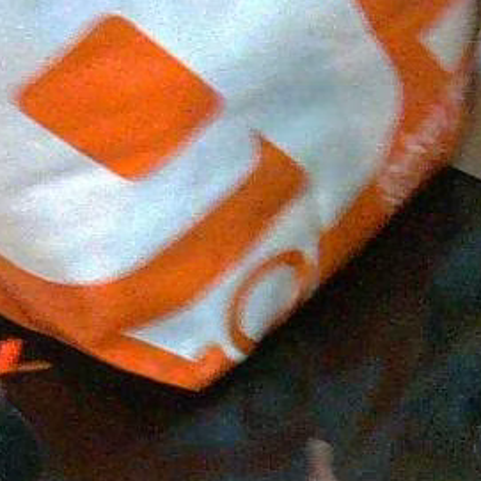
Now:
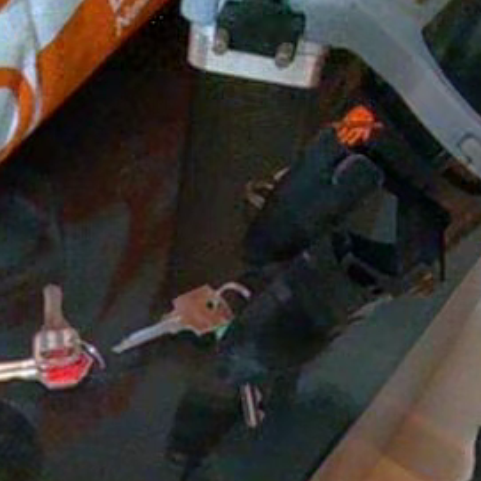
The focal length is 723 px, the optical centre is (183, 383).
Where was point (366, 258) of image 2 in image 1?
moved
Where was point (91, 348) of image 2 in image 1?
out of view
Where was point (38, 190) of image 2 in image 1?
[307, 353]
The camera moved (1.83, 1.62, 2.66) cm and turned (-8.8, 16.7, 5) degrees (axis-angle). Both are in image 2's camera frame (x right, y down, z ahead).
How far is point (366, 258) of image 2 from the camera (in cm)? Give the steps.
In image 1: it moved, so can't triangulate
Depth by eye ≈ 19.5 cm
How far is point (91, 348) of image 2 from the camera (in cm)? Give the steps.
In image 1: out of view, so can't triangulate
Depth by eye ≈ 26.9 cm
